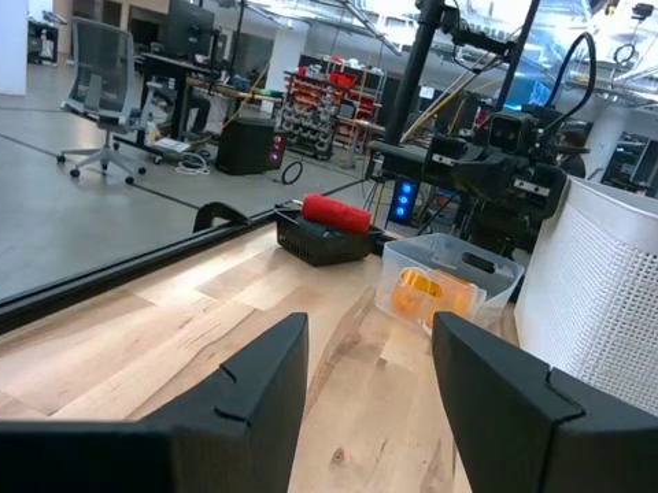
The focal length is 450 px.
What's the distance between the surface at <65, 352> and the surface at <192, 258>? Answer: 0.235 m
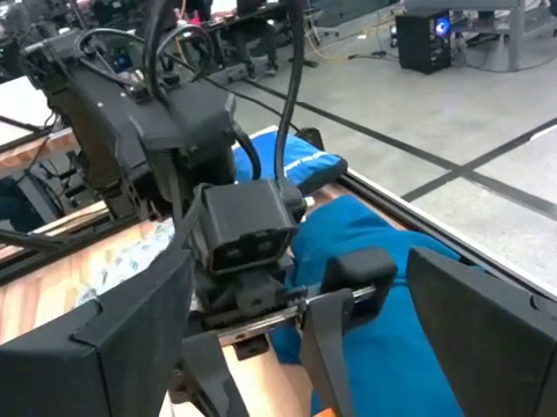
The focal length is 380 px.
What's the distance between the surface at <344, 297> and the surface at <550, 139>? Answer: 2.463 m
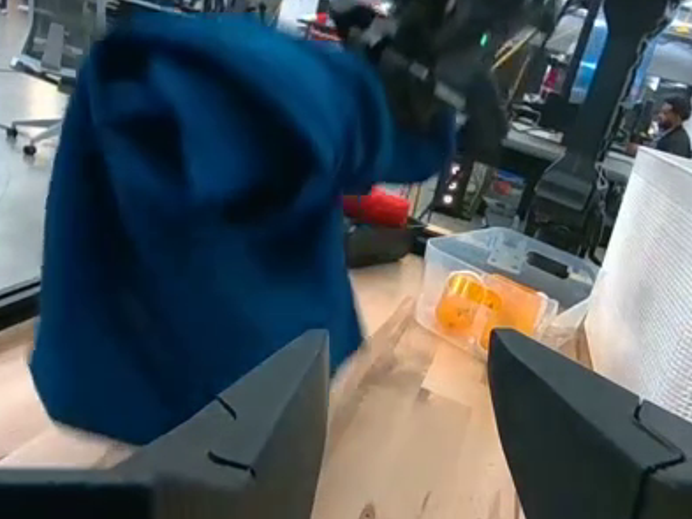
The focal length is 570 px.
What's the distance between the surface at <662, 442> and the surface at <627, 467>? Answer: 0.006 m
